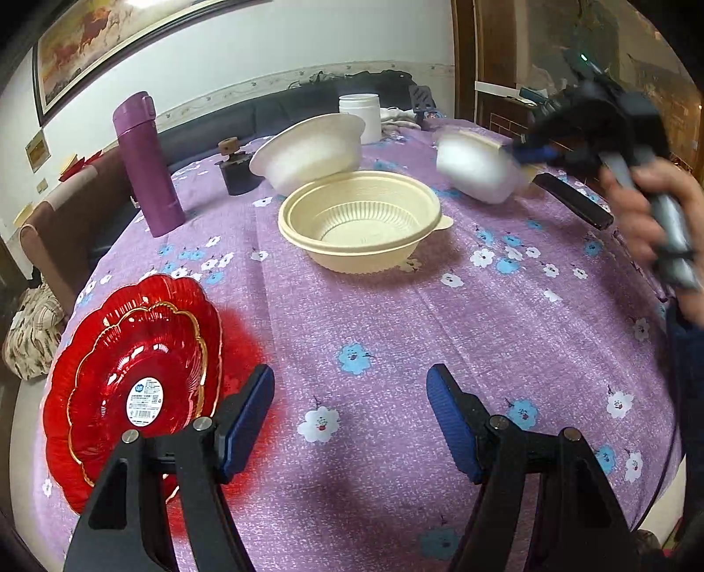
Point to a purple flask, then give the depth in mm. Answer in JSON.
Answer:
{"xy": [148, 163], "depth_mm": 266}

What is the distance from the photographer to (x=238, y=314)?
21.1cm

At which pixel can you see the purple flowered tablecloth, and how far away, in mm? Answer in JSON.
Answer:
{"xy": [396, 317], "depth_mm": 201}

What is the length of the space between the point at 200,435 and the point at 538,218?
390mm

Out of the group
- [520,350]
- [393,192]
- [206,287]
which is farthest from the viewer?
[393,192]

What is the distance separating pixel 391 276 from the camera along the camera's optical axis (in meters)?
0.231

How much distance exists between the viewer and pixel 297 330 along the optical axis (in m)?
0.200

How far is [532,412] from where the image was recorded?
134 millimetres

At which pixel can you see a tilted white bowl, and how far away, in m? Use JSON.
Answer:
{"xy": [478, 170], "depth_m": 0.260}

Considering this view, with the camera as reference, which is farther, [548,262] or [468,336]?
[548,262]

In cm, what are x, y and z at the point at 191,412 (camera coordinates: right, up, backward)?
(-11.0, -8.0, -15.1)

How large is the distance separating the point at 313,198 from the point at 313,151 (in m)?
0.051

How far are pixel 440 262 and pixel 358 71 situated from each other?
5.670 ft

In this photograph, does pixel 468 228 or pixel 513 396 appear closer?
pixel 513 396

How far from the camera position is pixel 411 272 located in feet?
0.763

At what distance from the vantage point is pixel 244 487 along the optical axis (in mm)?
119

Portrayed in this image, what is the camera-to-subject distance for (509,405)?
141mm

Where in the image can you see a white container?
(361,112)

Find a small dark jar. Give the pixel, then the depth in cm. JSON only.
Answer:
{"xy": [236, 172], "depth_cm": 36.6}

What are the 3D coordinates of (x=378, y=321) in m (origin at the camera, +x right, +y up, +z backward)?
(0.020, -0.019, -0.199)

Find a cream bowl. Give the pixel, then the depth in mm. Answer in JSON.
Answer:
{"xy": [359, 220], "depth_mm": 293}

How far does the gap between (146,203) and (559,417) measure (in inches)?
20.40

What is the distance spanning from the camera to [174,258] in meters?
0.289
